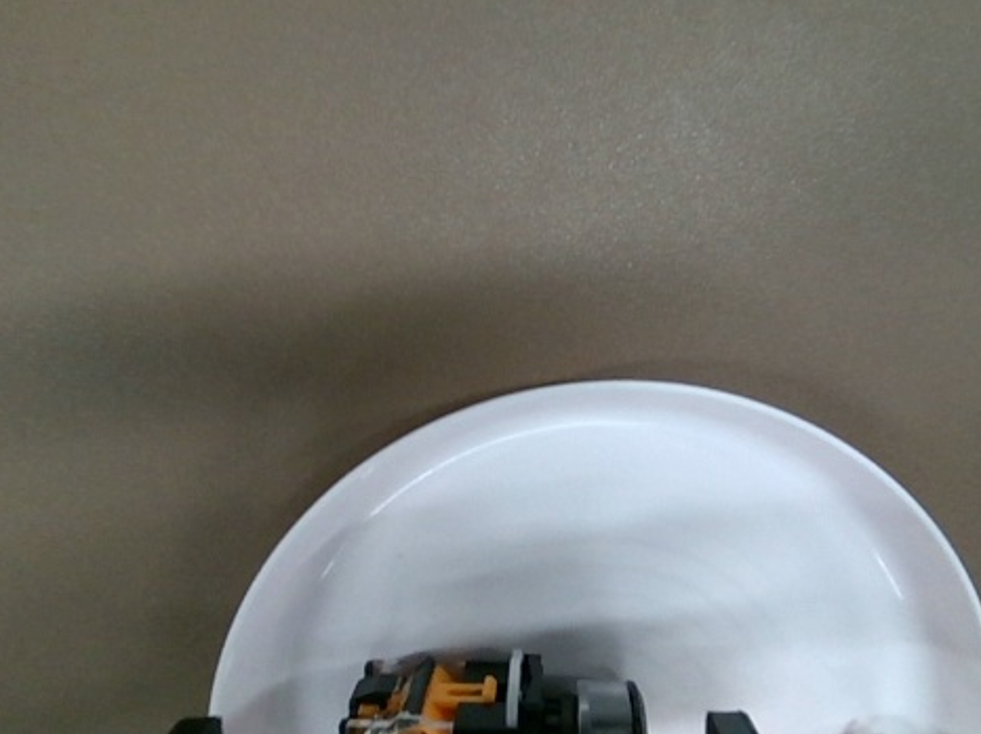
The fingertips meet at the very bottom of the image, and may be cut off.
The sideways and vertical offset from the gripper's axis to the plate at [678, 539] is 4.9 centimeters right and 3.0 centimeters up.
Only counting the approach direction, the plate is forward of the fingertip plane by 3.4 centimeters.
